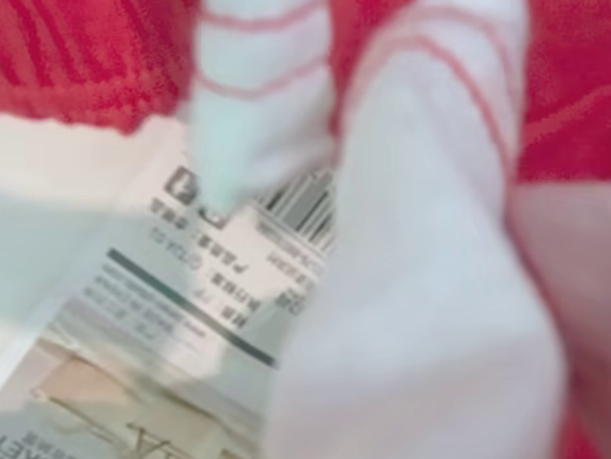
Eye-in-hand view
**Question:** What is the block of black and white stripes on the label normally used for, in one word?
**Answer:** Scanning

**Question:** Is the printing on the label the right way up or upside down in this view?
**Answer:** The printing on the label is upside down.

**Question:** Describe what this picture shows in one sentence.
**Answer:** Two blurry white fabric shapes with thin reddish stripes extend over a printed label with a barcode, with red fabric behind them.

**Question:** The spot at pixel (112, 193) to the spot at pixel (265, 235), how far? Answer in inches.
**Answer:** 1 in

